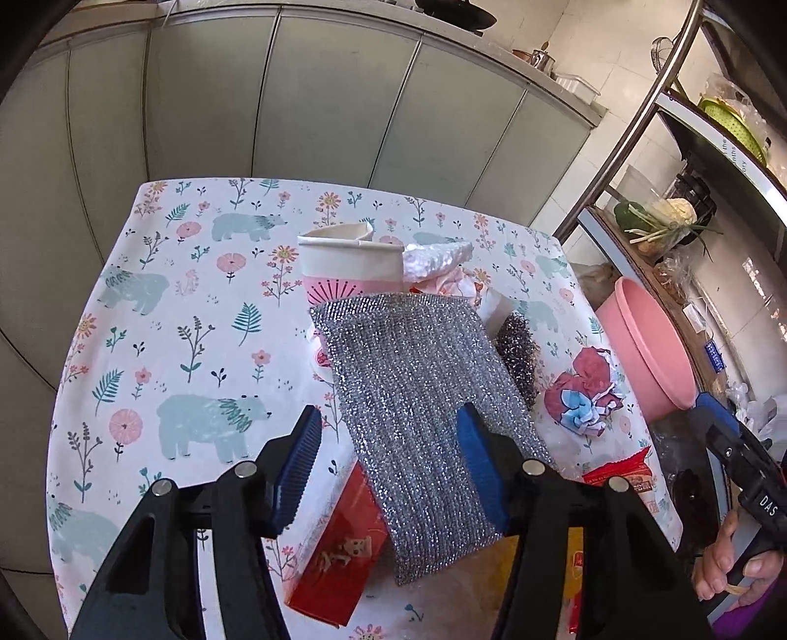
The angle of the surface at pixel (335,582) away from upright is 85°.
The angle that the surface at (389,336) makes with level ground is 17°.
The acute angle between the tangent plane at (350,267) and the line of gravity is 32°.
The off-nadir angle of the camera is 41°.
